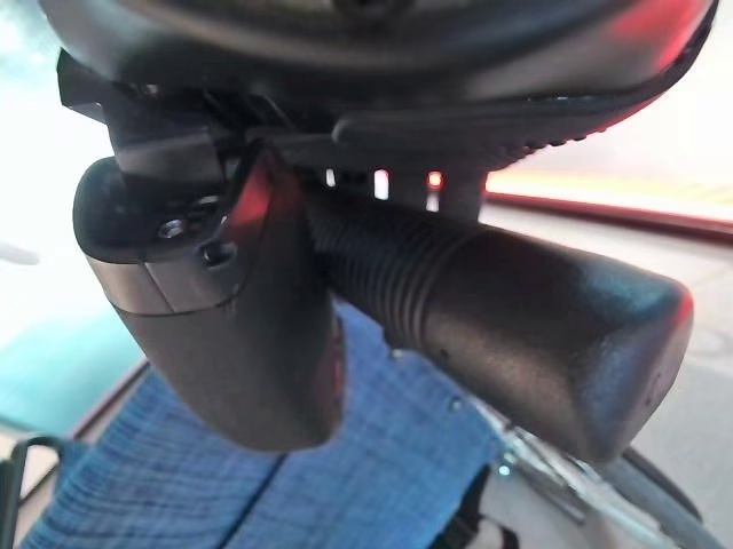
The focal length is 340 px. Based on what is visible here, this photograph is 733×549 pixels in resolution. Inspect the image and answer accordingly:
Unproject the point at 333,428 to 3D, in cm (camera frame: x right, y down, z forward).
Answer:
(-0.9, 3.8, 9.2)

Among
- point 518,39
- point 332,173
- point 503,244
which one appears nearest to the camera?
point 518,39

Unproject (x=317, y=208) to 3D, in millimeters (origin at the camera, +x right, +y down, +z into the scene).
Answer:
(-12, -18, 83)

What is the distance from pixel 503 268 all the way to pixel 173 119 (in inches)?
2.29

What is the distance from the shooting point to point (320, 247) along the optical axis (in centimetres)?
8.1

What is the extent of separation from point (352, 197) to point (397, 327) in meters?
0.034

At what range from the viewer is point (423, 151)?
0.063 meters

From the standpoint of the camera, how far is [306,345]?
76 mm

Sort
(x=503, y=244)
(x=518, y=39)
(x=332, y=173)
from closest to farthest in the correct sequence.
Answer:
1. (x=518, y=39)
2. (x=503, y=244)
3. (x=332, y=173)

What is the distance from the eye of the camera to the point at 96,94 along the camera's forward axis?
5.3 cm

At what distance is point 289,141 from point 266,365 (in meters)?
0.043

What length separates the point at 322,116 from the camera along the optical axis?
56mm

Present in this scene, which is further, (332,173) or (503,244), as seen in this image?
(332,173)

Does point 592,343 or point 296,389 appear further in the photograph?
point 296,389

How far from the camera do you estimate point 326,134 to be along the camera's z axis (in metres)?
0.062

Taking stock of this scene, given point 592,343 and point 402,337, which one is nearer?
point 592,343

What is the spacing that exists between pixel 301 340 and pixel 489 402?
3.9 cm

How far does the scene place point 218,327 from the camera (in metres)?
0.060

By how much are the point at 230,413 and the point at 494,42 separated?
0.256 ft

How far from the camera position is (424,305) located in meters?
0.063

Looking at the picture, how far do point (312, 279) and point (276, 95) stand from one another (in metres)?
0.038

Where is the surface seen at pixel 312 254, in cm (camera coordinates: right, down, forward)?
(-1.2, -0.7, 7.8)

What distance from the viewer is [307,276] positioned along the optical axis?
0.076 m
